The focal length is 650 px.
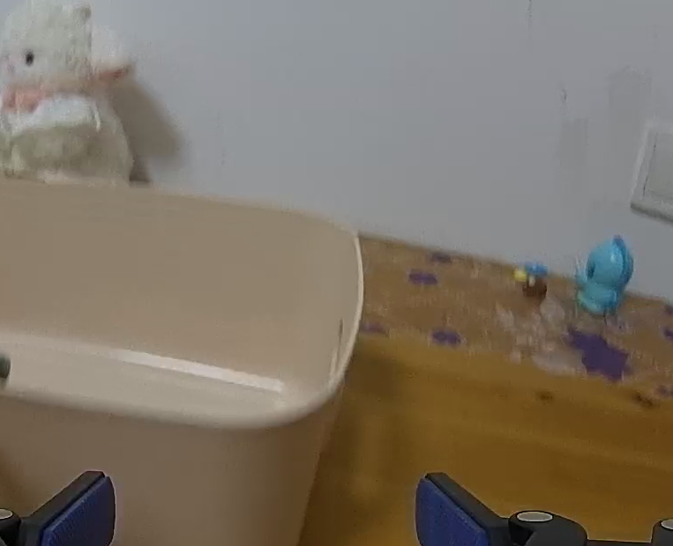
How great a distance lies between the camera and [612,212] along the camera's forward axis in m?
0.620

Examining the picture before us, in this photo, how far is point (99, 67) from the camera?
565mm

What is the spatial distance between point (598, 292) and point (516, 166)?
0.145m

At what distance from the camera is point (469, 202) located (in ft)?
2.121

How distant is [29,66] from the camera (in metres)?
0.552

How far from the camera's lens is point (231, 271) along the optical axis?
38.9 centimetres

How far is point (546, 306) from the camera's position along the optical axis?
582 millimetres

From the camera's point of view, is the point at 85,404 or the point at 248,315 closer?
the point at 85,404

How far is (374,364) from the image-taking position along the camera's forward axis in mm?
457

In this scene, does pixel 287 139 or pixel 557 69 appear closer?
pixel 557 69

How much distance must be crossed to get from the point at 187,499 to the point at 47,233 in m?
0.245

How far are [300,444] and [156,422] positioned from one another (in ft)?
0.158

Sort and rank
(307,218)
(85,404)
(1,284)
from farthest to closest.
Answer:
(1,284), (307,218), (85,404)

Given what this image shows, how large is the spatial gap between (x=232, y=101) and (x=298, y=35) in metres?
0.097

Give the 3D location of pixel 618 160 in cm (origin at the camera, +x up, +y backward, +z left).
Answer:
(11.3, -60.0, -27.7)

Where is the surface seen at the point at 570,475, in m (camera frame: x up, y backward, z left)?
(-0.120, -0.371, -0.145)

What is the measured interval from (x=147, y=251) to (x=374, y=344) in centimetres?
18.1

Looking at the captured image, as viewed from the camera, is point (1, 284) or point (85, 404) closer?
point (85, 404)

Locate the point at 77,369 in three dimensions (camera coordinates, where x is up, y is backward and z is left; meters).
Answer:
(-0.061, -0.397, 0.166)

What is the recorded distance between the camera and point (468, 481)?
35.7 centimetres

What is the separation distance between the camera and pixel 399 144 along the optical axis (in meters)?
0.637

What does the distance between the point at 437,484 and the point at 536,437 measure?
0.995ft

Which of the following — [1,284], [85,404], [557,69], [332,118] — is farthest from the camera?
[332,118]
